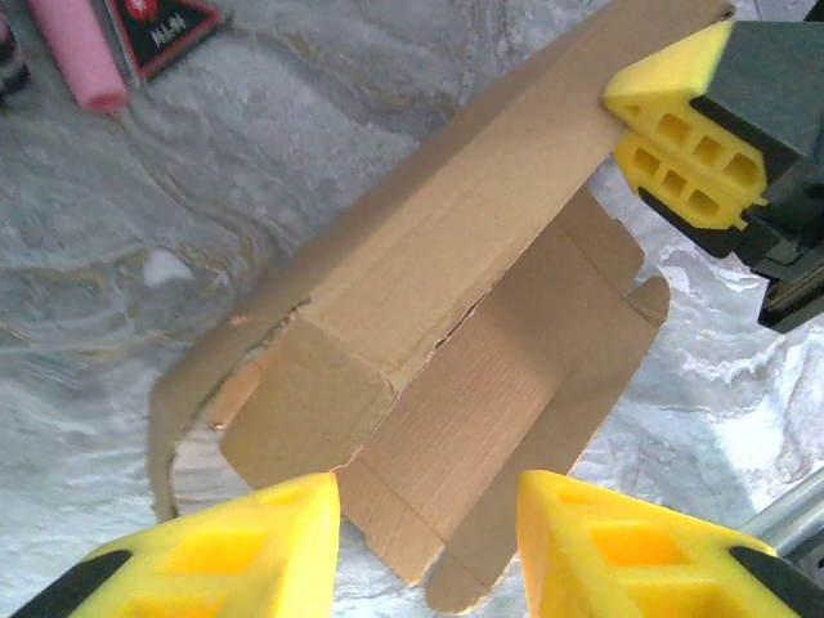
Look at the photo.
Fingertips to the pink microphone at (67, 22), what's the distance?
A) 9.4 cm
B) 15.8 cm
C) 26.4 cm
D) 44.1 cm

C) 26.4 cm

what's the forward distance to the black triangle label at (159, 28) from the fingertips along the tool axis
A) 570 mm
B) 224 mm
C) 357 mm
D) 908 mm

B) 224 mm

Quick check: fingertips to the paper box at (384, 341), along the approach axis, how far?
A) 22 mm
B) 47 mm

B) 47 mm

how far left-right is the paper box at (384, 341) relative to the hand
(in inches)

left 0.4 in

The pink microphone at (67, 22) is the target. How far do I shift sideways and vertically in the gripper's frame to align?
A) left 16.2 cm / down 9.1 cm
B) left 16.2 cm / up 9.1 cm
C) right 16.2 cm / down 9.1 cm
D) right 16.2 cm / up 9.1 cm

B) left 16.2 cm / up 9.1 cm

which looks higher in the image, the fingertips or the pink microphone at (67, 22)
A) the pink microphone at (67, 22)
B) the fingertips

A) the pink microphone at (67, 22)

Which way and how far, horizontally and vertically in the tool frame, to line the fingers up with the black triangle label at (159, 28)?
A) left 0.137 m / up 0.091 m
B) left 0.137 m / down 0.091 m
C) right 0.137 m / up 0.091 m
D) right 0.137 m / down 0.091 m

A) left 0.137 m / up 0.091 m

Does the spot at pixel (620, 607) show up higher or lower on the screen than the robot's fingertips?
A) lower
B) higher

A) lower

